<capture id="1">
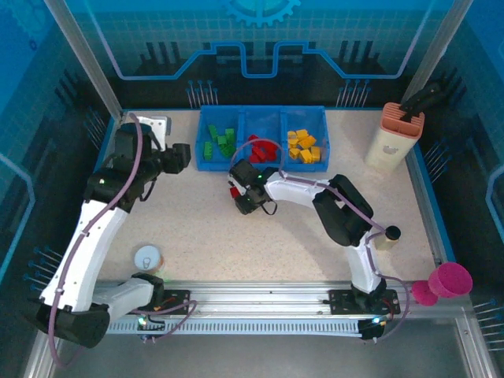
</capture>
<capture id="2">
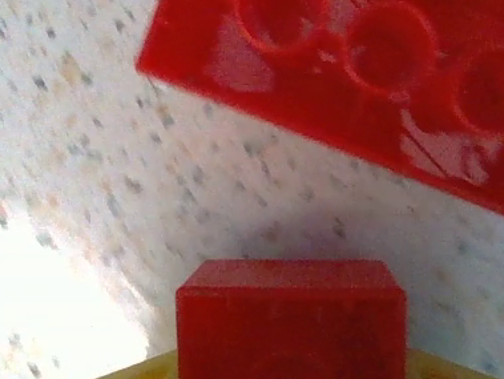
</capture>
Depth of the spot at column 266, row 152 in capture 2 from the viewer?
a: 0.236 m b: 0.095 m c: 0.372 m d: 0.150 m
b: 0.095 m
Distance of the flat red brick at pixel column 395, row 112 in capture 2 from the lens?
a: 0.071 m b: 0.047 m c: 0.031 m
a: 0.071 m
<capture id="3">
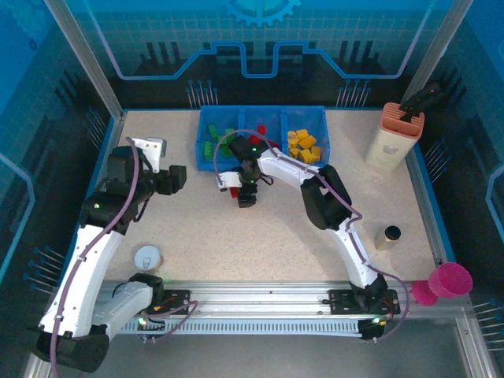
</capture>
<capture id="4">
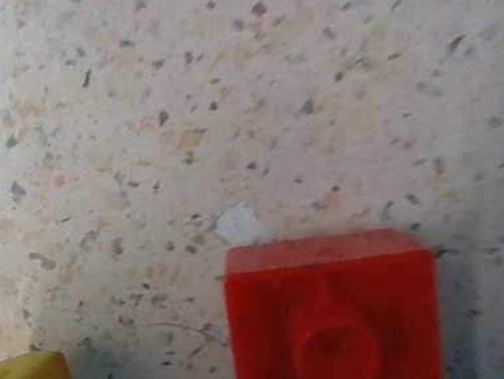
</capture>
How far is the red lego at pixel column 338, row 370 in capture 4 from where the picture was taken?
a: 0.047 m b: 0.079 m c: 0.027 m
b: 0.079 m
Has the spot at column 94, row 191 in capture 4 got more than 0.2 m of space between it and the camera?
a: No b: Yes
a: No
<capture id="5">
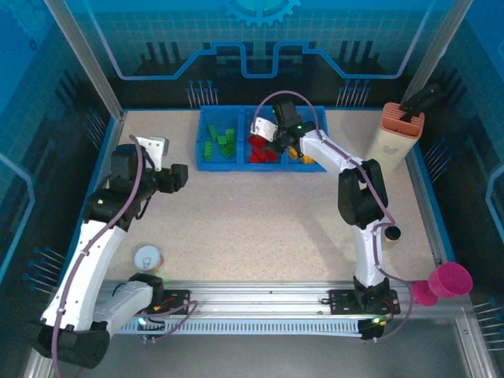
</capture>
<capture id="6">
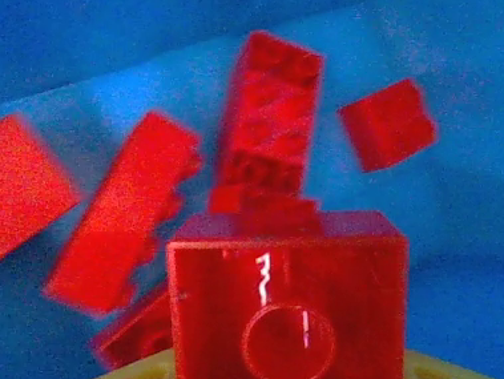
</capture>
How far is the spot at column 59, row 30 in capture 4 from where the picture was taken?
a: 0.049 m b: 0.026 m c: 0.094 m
c: 0.094 m
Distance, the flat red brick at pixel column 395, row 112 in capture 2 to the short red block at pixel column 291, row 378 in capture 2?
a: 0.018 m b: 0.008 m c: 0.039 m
c: 0.039 m
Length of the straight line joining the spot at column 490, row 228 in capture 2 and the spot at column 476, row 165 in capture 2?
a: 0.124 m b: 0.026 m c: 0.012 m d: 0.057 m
b: 0.026 m
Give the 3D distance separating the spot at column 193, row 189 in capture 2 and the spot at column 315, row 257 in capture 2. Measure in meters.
0.026 m
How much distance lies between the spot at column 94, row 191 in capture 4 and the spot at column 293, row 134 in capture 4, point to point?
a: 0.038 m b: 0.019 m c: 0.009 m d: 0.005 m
a: 0.038 m
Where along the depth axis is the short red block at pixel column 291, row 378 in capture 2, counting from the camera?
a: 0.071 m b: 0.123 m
a: 0.071 m
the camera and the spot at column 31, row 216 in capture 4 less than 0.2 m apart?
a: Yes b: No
a: Yes
